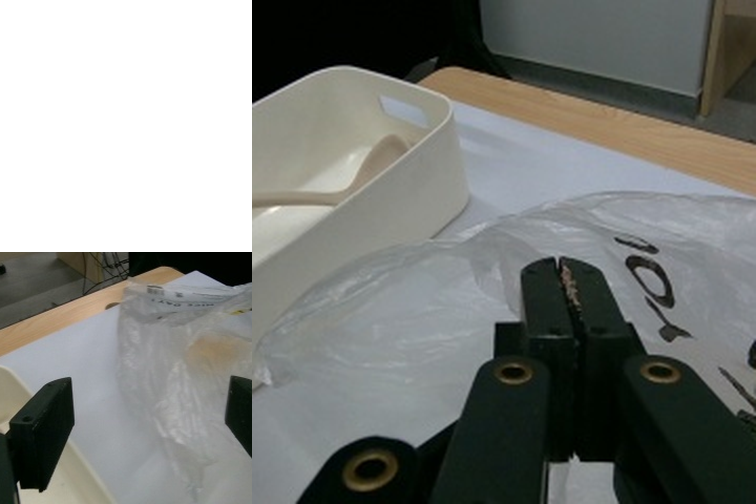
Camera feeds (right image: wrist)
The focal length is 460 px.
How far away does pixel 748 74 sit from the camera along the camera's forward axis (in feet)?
5.221

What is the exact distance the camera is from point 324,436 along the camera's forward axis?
0.941 feet

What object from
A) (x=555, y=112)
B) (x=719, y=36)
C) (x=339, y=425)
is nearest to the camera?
(x=339, y=425)

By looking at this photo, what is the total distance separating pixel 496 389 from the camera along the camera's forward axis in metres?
0.064

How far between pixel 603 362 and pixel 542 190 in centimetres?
34.7

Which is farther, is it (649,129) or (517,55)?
(517,55)

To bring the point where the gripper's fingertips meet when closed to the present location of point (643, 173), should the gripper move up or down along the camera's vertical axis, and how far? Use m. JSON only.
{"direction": "up", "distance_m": 0.077}

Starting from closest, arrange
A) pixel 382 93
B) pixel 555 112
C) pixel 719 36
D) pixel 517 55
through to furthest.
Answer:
pixel 382 93 → pixel 555 112 → pixel 719 36 → pixel 517 55

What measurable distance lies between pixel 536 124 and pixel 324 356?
339mm

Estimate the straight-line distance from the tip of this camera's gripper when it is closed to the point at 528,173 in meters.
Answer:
0.332

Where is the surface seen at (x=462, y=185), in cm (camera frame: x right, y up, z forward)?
(-3.5, 5.6, 39.0)

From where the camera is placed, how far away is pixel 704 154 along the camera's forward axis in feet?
1.440

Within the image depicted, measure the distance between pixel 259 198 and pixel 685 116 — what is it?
1.410 meters

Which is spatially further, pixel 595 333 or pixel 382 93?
pixel 382 93

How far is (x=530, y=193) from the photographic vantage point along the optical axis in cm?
41.1

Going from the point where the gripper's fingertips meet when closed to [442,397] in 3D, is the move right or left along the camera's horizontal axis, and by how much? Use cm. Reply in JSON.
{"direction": "left", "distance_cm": 5.0}

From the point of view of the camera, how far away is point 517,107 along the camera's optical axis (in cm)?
55.2

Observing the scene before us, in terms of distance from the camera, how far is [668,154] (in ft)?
1.467

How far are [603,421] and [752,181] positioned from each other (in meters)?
0.398

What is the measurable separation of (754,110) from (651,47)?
0.392m

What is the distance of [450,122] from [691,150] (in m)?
0.248

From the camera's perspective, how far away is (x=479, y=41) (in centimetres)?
150.9

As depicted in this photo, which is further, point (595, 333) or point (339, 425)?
point (339, 425)

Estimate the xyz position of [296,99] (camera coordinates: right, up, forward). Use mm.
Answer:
(-201, 148, 446)

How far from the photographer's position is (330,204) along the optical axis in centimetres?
42.0

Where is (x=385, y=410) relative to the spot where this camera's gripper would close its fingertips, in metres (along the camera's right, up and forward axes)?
(-0.087, -0.094, 0.179)

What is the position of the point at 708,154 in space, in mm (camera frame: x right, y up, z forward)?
(199, 95, 438)
